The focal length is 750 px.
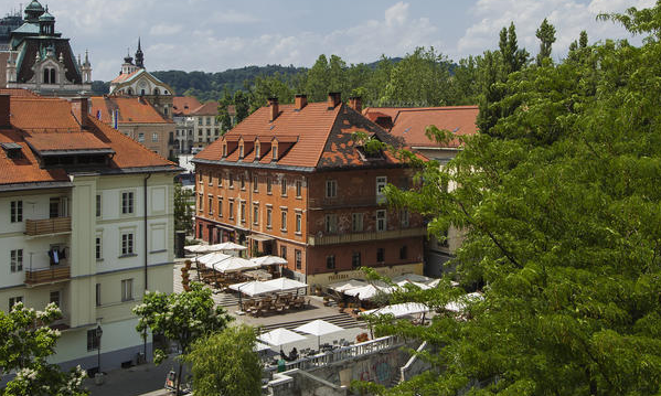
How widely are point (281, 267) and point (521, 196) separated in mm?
37213

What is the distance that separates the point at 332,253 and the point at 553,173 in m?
35.2

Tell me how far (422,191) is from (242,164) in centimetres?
4062

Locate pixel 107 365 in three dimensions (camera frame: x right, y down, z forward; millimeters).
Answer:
(-9826, 7394, 34281)

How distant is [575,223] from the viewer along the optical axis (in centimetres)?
1301

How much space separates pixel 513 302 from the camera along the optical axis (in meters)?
12.0

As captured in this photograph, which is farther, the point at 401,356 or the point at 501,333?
the point at 401,356

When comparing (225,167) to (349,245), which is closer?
(349,245)

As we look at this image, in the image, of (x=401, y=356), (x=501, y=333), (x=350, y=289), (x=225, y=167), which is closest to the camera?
(x=501, y=333)

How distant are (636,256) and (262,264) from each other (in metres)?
35.6

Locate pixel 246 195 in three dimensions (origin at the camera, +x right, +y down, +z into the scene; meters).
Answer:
(-6.01, -0.18, 54.79)

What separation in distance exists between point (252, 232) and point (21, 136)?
2171 centimetres

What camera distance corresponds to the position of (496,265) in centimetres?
1295

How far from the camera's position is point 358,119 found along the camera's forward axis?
5212 cm

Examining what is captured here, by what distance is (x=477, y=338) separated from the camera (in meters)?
13.2

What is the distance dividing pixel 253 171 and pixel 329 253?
9.57 m

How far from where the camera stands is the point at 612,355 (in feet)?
34.6

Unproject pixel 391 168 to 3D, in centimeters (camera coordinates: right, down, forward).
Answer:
(407, -200, 5017)

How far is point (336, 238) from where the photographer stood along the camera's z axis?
4771cm

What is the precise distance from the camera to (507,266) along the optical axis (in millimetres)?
13073

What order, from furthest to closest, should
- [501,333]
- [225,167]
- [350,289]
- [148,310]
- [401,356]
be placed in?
[225,167] → [350,289] → [401,356] → [148,310] → [501,333]

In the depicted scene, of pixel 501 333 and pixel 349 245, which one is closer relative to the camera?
pixel 501 333

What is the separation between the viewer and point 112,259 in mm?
34629
